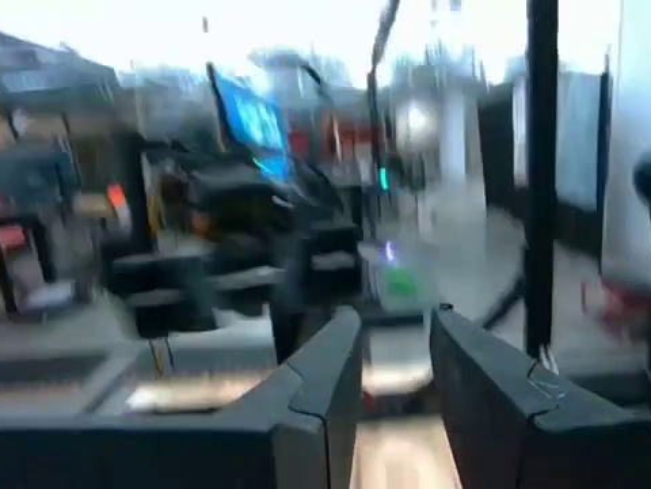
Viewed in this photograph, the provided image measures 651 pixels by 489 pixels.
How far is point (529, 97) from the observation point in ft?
1.961

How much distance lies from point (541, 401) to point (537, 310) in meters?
0.698

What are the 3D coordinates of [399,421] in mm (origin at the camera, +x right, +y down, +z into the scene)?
(128, 304, 741)

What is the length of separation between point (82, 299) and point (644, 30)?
5064 millimetres

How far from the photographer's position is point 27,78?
3.644 meters

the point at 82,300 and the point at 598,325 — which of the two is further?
the point at 82,300

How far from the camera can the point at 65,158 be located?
13.564 feet

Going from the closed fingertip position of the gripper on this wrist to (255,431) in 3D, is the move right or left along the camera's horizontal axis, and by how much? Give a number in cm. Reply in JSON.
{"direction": "left", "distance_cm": 2.3}

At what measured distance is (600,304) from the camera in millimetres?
2913

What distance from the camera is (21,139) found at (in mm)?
3992

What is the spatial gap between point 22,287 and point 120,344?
1.698 meters

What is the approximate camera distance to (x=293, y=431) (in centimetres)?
4.2

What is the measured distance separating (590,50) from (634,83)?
397 mm

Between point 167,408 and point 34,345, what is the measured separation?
125.22 inches

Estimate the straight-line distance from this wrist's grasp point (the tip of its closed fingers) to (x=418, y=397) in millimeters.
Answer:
683

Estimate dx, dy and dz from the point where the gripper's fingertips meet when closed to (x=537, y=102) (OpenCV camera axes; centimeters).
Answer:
(28.1, -22.0, 48.9)

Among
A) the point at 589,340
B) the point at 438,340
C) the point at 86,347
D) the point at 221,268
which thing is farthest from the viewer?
the point at 86,347

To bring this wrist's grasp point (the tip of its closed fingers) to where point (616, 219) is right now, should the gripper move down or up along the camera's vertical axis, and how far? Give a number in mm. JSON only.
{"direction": "up", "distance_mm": 219}

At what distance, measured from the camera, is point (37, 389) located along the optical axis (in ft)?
9.095

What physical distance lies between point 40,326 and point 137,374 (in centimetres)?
155.9

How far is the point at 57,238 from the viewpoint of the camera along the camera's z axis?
4.300m

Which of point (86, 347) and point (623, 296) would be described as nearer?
point (623, 296)

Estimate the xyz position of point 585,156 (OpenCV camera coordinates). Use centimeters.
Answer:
(196.2, -66.1, 317.2)

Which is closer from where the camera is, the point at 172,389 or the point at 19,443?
the point at 19,443

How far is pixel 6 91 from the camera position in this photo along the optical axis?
3664 millimetres

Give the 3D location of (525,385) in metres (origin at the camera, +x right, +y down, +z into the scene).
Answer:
(0.030, 0.021, 0.064)

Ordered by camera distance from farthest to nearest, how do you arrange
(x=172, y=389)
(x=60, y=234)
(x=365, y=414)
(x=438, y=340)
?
(x=60, y=234) > (x=172, y=389) > (x=365, y=414) > (x=438, y=340)
